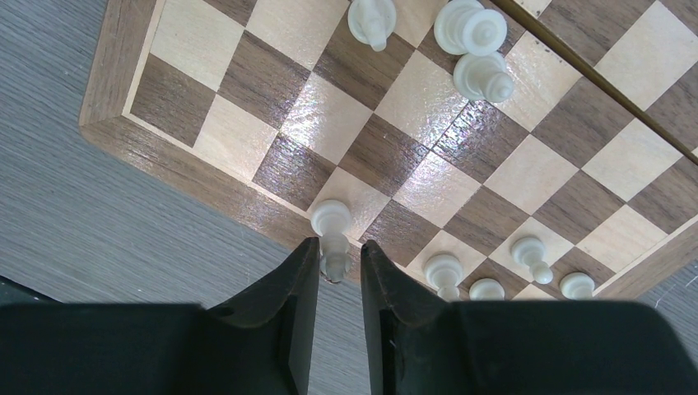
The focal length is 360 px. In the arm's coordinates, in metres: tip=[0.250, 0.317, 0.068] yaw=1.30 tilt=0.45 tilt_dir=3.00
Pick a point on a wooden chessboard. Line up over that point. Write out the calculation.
Wooden chessboard: pixel (277, 118)
Going straight down, the gripper lands at: (337, 245)
Gap right in the image: about -0.029 m
Gap up in the image: about 0.047 m
Image right, in the arm's axes = (cos(yaw), sin(yaw)) = (cos(1.30), sin(1.30)) = (0.267, 0.964)
Image up, in the arm's axes = (-sin(yaw), cos(yaw)) = (-0.964, 0.267)
Move = gap right * image right + gap up * image up = -0.029 * (0.267, 0.964) + 0.047 * (-0.964, 0.267) = (-0.053, -0.015) m
Target = tip + move = (0.250, 0.317) + (-0.053, -0.015) = (0.197, 0.302) m
Length of the move = sqrt((-0.053)^2 + (-0.015)^2) = 0.055 m
Lined up before the move (within 0.02 m)? 0.055 >= 0.02, so no
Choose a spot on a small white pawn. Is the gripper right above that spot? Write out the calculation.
Small white pawn: pixel (527, 248)
Going straight down, the gripper lands at: (337, 245)
Gap right in the image: about 0.091 m
Gap up in the image: about -0.013 m
Image right, in the arm's axes = (cos(yaw), sin(yaw)) = (cos(1.30), sin(1.30)) = (0.267, 0.964)
Image up, in the arm's axes = (-sin(yaw), cos(yaw)) = (-0.964, 0.267)
Move = gap right * image right + gap up * image up = 0.091 * (0.267, 0.964) + (-0.013) * (-0.964, 0.267) = (0.037, 0.084) m
Target = tip + move = (0.250, 0.317) + (0.037, 0.084) = (0.287, 0.401) m
Length of the move = sqrt(0.037^2 + 0.084^2) = 0.092 m
Lined up (within 0.02 m)? 0.092 >= 0.02, so no
